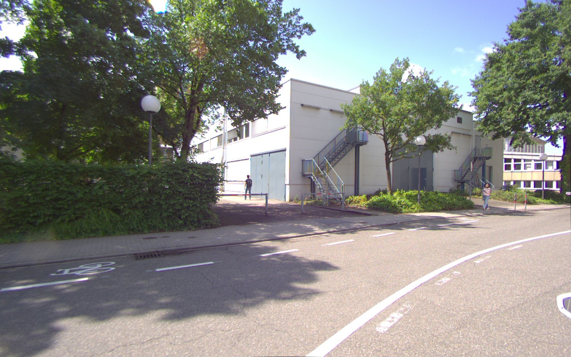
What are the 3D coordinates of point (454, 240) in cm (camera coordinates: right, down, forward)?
(431, 147, 755)

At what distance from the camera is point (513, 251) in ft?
21.2

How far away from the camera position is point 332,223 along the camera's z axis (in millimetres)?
10298

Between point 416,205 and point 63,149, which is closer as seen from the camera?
point 63,149

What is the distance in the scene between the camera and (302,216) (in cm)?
1157

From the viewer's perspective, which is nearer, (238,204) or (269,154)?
(238,204)

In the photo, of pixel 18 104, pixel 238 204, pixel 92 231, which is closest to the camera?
pixel 92 231

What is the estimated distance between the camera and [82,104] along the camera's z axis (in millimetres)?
10621

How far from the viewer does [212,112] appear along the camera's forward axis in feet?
54.5

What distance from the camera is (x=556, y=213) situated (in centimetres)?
1459

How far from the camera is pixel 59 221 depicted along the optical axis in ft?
24.3

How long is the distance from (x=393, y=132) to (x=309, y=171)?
6421 mm

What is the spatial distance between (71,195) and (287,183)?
43.2ft

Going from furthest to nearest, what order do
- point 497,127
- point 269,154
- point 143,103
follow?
point 497,127
point 269,154
point 143,103

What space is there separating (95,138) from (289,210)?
857 cm

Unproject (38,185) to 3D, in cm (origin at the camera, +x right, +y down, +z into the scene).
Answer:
(-604, 12, 711)

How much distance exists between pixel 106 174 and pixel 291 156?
41.7ft

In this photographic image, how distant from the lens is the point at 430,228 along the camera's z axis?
956 centimetres

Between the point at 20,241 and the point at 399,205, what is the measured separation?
1460 centimetres

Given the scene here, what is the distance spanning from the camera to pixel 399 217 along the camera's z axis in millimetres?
12316

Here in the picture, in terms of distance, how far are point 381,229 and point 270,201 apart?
9453 mm

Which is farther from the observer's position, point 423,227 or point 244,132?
point 244,132

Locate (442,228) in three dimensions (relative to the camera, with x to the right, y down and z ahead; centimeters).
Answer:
(502, 150, 953)
